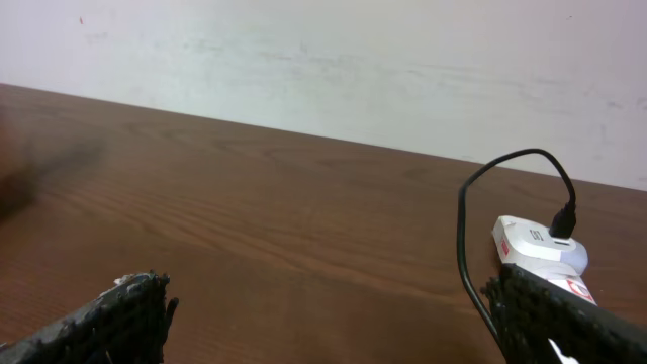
[request] Which of point column 419, row 138 and point column 261, row 183 is at the front, depth-wise?
[reply] Looking at point column 419, row 138 and point column 261, row 183, what sits nearer the lens is point column 261, row 183.
[request] Does the camera see point column 461, row 137 from a shorter distance than point column 30, row 70? True or false?
[reply] true
[request] If I'm looking through this camera, how far away is point column 105, row 248 in centimeters?
[reply] The depth of point column 105, row 248 is 34.8 cm.
[request] For this image, determine the depth of point column 235, row 40. Use centimeters.
[reply] The photo places point column 235, row 40 at a depth of 60.5 cm.
[request] I'm checking: point column 369, row 291 further than 63 cm from the camera? True or false?
[reply] false
[request] Point column 30, row 70 and point column 369, row 291: distance in centimeters?
[reply] As the crow flies, point column 30, row 70 to point column 369, row 291 is 91.9 cm.
